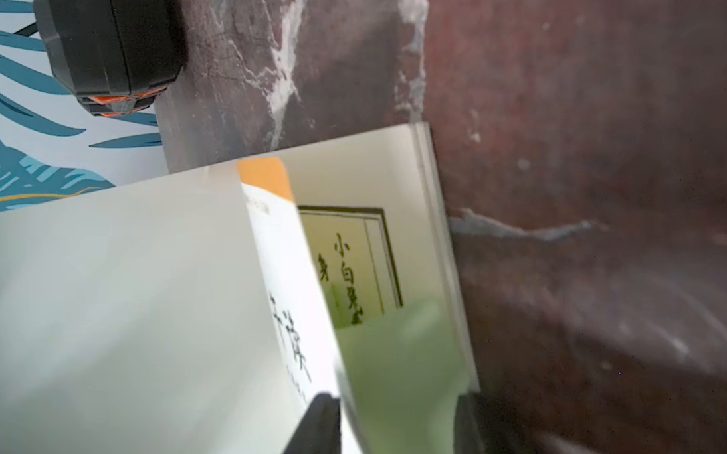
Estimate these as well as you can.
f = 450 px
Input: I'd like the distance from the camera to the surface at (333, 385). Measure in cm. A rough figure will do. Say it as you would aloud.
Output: Twelve centimetres
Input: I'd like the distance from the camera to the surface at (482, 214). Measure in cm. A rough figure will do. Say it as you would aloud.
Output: Eight centimetres
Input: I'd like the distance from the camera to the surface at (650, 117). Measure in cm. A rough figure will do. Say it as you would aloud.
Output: Five centimetres
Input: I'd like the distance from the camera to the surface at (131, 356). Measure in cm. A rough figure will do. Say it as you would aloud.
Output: Twenty-one centimetres
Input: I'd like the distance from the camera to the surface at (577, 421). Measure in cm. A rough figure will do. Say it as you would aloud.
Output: Eight centimetres
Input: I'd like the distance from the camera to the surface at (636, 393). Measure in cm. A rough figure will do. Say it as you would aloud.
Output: Seven centimetres
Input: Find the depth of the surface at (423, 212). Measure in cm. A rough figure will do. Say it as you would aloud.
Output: Ten centimetres
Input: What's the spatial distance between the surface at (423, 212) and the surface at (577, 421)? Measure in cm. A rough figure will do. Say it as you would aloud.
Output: Four centimetres
